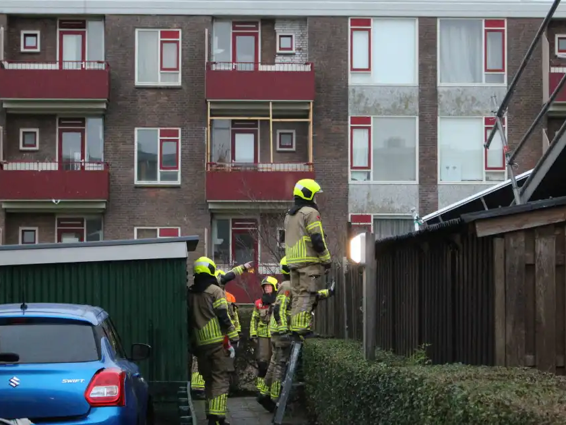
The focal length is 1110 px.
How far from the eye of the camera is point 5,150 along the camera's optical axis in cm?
3276

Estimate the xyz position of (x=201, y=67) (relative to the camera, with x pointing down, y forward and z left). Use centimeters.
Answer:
(-428, 3285, 239)

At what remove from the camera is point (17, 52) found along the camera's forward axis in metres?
33.2

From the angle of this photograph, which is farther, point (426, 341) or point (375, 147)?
point (375, 147)

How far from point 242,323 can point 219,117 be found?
13340mm

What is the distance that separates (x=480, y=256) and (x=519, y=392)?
300cm

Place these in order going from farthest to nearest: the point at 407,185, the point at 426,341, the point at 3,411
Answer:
the point at 407,185
the point at 426,341
the point at 3,411

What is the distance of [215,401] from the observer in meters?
13.6

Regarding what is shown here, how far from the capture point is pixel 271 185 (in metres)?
31.5

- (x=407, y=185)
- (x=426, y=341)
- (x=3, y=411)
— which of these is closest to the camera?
(x=3, y=411)

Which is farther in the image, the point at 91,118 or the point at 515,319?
the point at 91,118

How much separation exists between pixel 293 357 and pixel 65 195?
20.4 metres

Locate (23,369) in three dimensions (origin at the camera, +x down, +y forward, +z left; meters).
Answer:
(1.22, 8.76, 2.03)

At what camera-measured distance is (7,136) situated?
108 feet

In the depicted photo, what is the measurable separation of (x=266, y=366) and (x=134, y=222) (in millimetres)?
16409

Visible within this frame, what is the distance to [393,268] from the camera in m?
13.3

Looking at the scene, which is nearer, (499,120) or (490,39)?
(499,120)

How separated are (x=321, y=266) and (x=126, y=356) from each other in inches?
114

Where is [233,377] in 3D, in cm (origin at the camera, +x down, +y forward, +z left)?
(287, 1943, 86)

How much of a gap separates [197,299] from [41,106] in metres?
19.9

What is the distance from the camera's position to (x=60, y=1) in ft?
106

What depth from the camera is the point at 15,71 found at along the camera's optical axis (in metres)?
31.9

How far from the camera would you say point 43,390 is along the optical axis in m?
8.68
